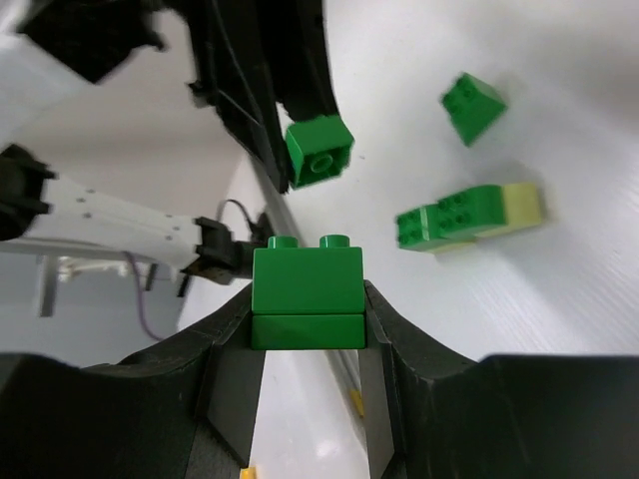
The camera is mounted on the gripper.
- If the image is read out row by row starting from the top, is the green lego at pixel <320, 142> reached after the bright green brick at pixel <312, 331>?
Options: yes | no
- no
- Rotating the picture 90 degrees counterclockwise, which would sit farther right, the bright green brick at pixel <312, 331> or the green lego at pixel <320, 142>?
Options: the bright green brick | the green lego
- the bright green brick
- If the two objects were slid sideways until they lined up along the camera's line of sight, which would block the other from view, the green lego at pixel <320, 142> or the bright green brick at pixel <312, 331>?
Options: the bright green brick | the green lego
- the bright green brick
